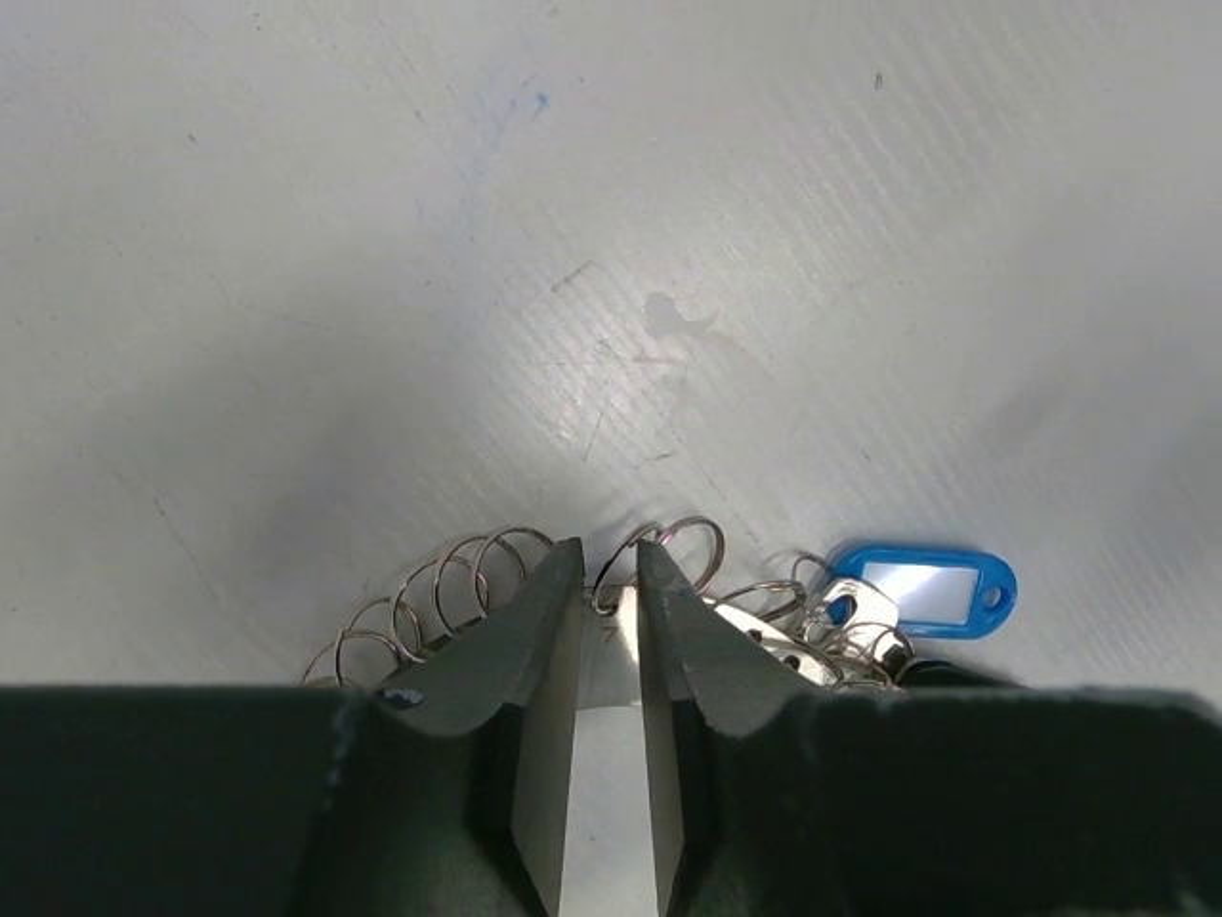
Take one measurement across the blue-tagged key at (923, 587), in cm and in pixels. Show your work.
Actual span ≈ 2.1 cm
Endpoints: (920, 637), (927, 549)
Apparent span = √((927 − 920)² + (637 − 549)²) = 88 px
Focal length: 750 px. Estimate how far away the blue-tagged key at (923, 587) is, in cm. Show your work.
Depth = focal length × actual span / apparent span = 750 × 2.1 / 88 = 17.9 cm
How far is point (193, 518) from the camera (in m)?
0.147
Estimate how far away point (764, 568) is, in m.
0.171
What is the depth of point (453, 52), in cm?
15.1
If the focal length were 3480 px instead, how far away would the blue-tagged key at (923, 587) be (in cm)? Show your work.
Depth = focal length × actual span / apparent span = 3480 × 2.1 / 88 = 83.0 cm
